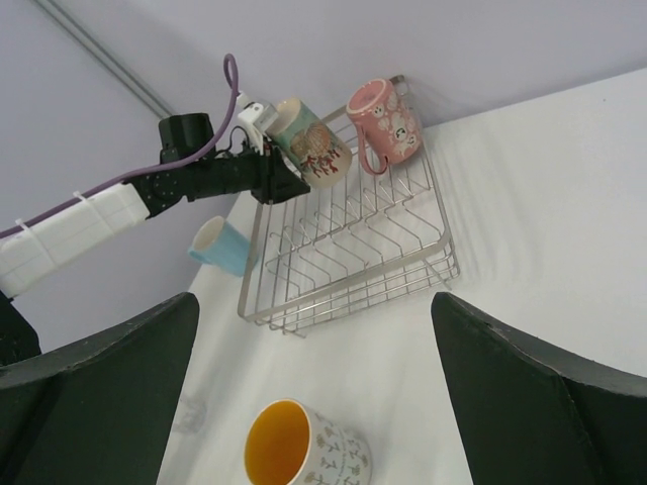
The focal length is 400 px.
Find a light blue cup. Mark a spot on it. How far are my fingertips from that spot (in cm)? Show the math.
Where the fingertips would meet: pixel (313, 299), depth ≈ 14.9 cm
Light blue cup: pixel (218, 245), depth ≈ 73.1 cm
Ahead = object depth - fingertip depth = 73.1 - 14.9 = 58.2 cm
Right of the fingertips ≈ -18.9 cm
Down from the fingertips ≈ -2.2 cm
Straight-line distance = sqrt(ahead^2 + right^2 + down^2) = sqrt(58.2^2 + (-18.9)^2 + (-2.2)^2) = 61.2 cm
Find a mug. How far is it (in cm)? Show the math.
Location: (376, 110)
Edges: (358, 90), (400, 162)
Apparent size = sqrt((400 - 358)^2 + (162 - 90)^2) = 83 px
Real size ≈ 13.7 cm
Depth = focal length * real size / apparent size = 400 * 13.7 / 83 = 66.0 cm
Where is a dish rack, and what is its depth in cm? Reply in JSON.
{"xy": [347, 248], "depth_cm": 66.5}
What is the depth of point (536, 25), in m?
0.545
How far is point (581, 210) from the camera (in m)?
0.465
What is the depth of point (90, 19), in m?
0.790
